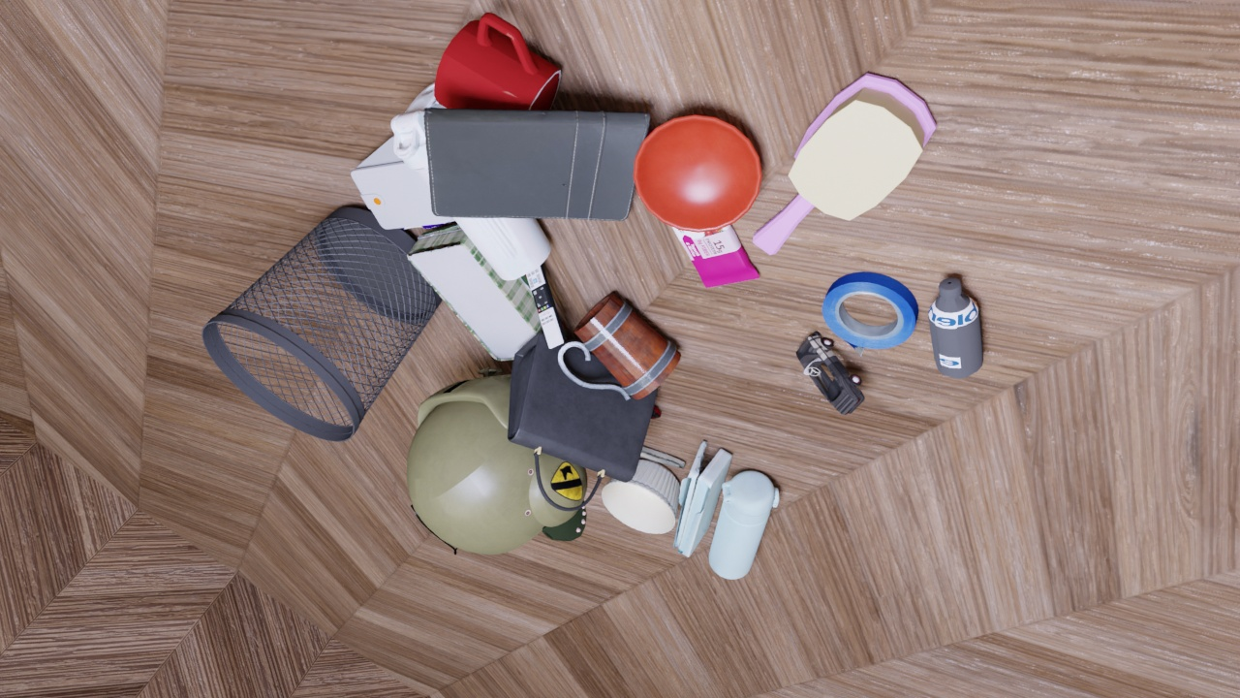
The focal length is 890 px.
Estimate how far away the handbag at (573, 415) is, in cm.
109.7
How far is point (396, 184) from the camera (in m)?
1.050
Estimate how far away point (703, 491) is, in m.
1.212
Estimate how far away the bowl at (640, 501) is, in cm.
129.5
